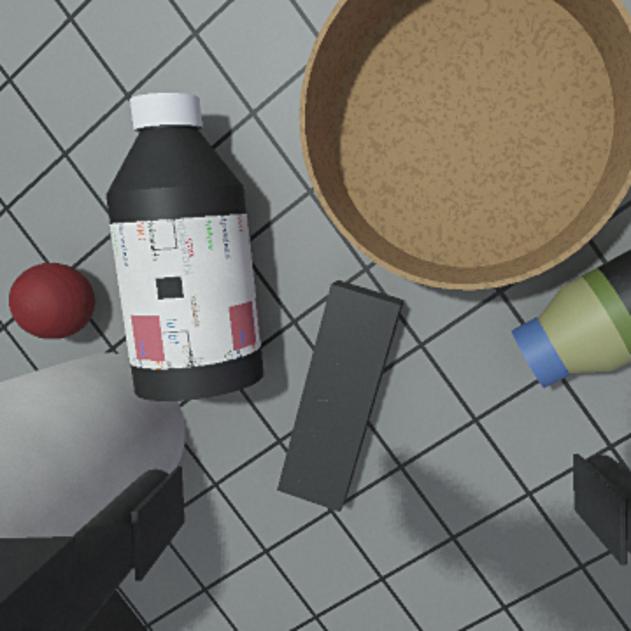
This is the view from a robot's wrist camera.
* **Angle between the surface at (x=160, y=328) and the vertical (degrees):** 89
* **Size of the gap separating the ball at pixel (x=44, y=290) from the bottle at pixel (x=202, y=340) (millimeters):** 31
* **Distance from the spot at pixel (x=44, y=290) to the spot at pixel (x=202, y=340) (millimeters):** 94
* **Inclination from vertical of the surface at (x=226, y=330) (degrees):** 36
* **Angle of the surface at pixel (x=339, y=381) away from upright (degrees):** 90
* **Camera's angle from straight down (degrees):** 18
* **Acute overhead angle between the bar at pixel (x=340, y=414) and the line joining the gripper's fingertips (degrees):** 73
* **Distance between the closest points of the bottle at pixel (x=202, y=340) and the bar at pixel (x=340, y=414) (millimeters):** 21
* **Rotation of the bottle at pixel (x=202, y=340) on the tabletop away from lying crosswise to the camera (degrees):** 85
